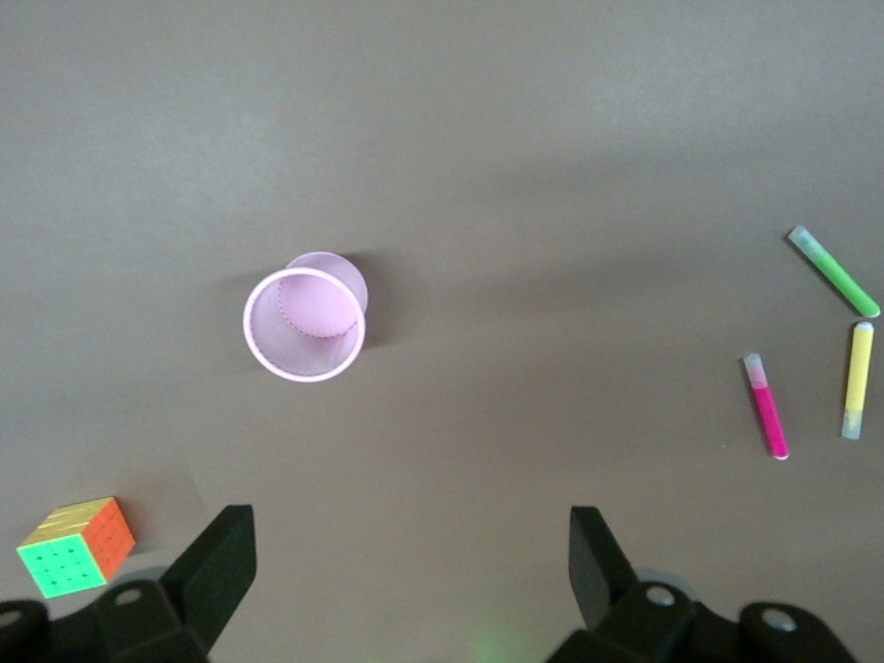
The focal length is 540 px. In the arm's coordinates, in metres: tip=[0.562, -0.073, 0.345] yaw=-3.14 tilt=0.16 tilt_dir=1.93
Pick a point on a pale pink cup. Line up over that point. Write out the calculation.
Pale pink cup: at (305, 322)
Where the gripper would land: (413, 314)
Error right in the image ≈ -0.099 m
Error up in the image ≈ -0.004 m
Image right, in the arm's axes = (cos(yaw), sin(yaw)) = (cos(-3.14), sin(-3.14)) = (-1.000, -0.002)
Image up, in the arm's axes = (-sin(yaw), cos(yaw)) = (0.002, -1.000)
Move = error right * image right + error up * image up = -0.099 * (-1.000, -0.002) + (-0.004) * (0.002, -1.000) = (0.099, 0.004) m
New position = tip + move = (0.562, -0.073) + (0.099, 0.004) = (0.661, -0.069) m
Length of the move = sqrt(0.099^2 + 0.004^2) = 0.099 m
Lined up before moving (within 0.02 m)? 0.099 >= 0.02, so no
